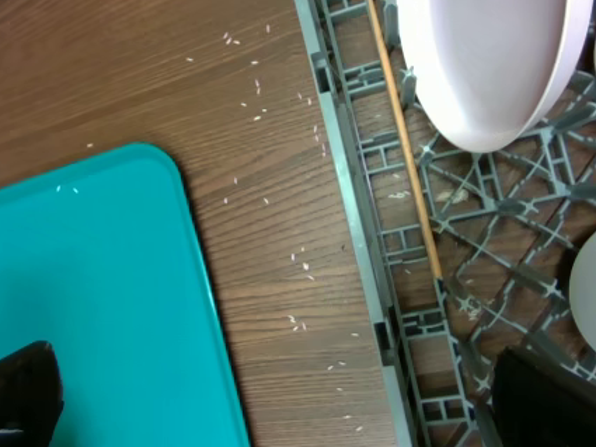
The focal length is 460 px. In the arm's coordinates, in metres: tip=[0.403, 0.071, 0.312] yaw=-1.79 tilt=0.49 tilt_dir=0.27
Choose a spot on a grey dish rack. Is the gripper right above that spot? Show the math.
Grey dish rack: at (520, 201)
Where the gripper would land: (356, 255)
Offset right in the picture ≈ 0.122 m
Offset up in the picture ≈ 0.037 m
Picture right, in the arm's axes = (cos(yaw), sin(yaw)) = (cos(-1.79), sin(-1.79)) = (-0.217, -0.976)
Picture up, in the arm's axes = (-sin(yaw), cos(yaw)) = (0.976, -0.217)
Move = offset right * picture right + offset up * picture up = 0.122 * (-0.217, -0.976) + 0.037 * (0.976, -0.217) = (0.010, -0.127) m
Goal = tip + move = (0.403, 0.071) + (0.010, -0.127) = (0.413, -0.056) m
Length of the move = sqrt(0.010^2 + (-0.127)^2) = 0.127 m
Lined up (within 0.02 m)? 0.127 >= 0.02, so no
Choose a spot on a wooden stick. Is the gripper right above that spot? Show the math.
Wooden stick: at (370, 0)
Where the gripper would land: (356, 255)
Offset right in the picture ≈ 0.006 m
Offset up in the picture ≈ 0.205 m
Picture right, in the arm's axes = (cos(yaw), sin(yaw)) = (cos(-1.79), sin(-1.79)) = (-0.217, -0.976)
Picture up, in the arm's axes = (-sin(yaw), cos(yaw)) = (0.976, -0.217)
Move = offset right * picture right + offset up * picture up = 0.006 * (-0.217, -0.976) + 0.205 * (0.976, -0.217) = (0.199, -0.050) m
Goal = tip + move = (0.403, 0.071) + (0.199, -0.050) = (0.602, 0.021) m
Length of the move = sqrt(0.199^2 + (-0.050)^2) = 0.205 m
Lined up (within 0.02 m)? 0.205 >= 0.02, so no
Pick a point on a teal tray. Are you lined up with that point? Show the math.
Teal tray: at (77, 261)
Where the gripper would land: (356, 255)
Offset right in the picture ≈ -0.299 m
Offset up in the picture ≈ -0.028 m
Picture right, in the arm's axes = (cos(yaw), sin(yaw)) = (cos(-1.79), sin(-1.79)) = (-0.217, -0.976)
Picture up, in the arm's axes = (-sin(yaw), cos(yaw)) = (0.976, -0.217)
Move = offset right * picture right + offset up * picture up = -0.299 * (-0.217, -0.976) + (-0.028) * (0.976, -0.217) = (0.038, 0.298) m
Goal = tip + move = (0.403, 0.071) + (0.038, 0.298) = (0.441, 0.369) m
Length of the move = sqrt(0.038^2 + 0.298^2) = 0.300 m
Lined up (within 0.02 m)? 0.300 >= 0.02, so no
